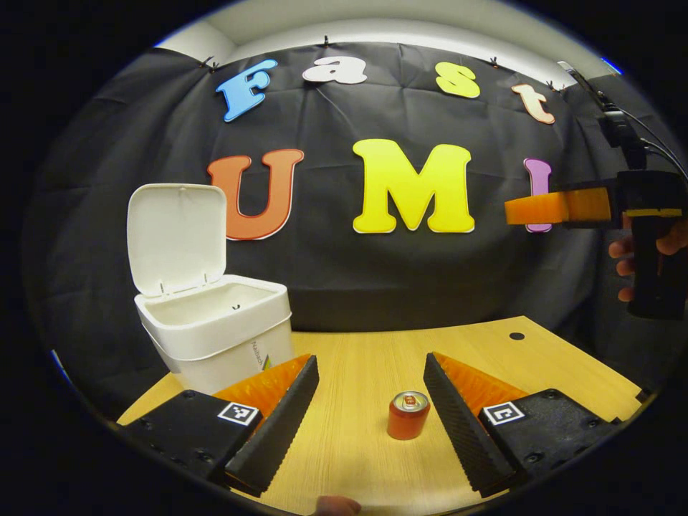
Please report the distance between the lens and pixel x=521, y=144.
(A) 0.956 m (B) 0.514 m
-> (B) 0.514 m
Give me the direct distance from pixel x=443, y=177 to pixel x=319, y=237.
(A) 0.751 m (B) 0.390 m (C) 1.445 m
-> (B) 0.390 m
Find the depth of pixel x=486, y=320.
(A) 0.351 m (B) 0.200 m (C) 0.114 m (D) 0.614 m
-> (D) 0.614 m
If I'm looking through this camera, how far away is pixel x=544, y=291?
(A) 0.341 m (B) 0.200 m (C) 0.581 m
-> (C) 0.581 m
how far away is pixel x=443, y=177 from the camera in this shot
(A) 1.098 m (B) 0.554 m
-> (B) 0.554 m
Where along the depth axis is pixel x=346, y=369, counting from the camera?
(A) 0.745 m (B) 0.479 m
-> (B) 0.479 m
